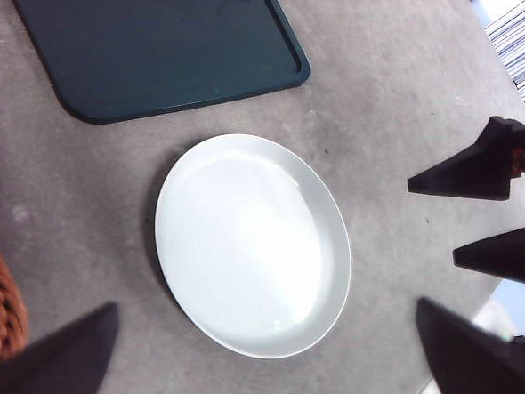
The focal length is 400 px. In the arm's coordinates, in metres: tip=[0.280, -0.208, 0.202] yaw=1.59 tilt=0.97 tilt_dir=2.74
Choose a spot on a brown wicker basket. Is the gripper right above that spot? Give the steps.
Brown wicker basket: pixel (2, 315)
Spot straight below the gripper: (128, 375)
Offset right in the picture ≈ -0.073 m
Offset up in the picture ≈ 0.013 m
Picture right, in the arm's axes = (cos(yaw), sin(yaw)) = (cos(1.59), sin(1.59)) = (-0.019, 1.000)
Picture up, in the arm's axes = (-sin(yaw), cos(yaw)) = (-1.000, -0.019)
Move = offset right × picture right + offset up × picture up = -0.073 × (-0.019, 1.000) + 0.013 × (-1.000, -0.019) = (-0.012, -0.073) m
New position = tip + move = (0.280, -0.208) + (-0.012, -0.073) = (0.268, -0.281) m
Distance to move = √((-0.012)² + (-0.073)²) = 0.074 m
Lined up (within 0.02 m)? 0.074 ≥ 0.02, so no
